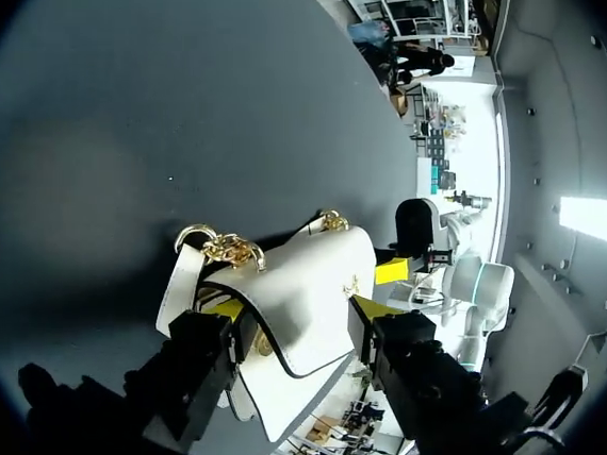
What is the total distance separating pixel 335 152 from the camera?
0.279 metres

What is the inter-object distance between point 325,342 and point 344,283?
0.061m

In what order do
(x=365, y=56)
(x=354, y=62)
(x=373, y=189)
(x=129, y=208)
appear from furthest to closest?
(x=365, y=56) → (x=373, y=189) → (x=354, y=62) → (x=129, y=208)

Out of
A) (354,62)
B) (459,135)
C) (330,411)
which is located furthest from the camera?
(459,135)

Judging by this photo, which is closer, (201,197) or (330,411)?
(201,197)

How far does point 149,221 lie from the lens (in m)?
0.102

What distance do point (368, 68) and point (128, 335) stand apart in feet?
1.838

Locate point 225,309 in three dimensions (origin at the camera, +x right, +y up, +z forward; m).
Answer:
(-0.035, -0.037, 0.092)

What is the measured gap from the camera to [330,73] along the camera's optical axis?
249mm

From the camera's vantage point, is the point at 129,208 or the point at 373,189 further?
the point at 373,189

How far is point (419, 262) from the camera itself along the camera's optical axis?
0.931 ft

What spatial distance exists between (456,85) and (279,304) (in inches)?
223.71

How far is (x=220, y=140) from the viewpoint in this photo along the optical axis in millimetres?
135

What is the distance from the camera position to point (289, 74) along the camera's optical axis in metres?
0.181

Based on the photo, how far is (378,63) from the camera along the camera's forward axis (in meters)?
2.295

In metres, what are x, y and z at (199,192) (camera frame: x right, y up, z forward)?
(-0.064, 0.021, 0.128)

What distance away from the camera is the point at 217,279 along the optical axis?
10.7 centimetres

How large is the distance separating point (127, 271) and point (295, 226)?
6.19 inches

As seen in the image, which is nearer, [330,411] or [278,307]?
[278,307]

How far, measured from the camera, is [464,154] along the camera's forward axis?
13.744 feet

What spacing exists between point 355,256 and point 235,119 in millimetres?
159

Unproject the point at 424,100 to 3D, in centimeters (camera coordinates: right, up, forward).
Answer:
(287.4, 297.1, 414.6)

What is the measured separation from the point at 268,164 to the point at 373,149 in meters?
0.316
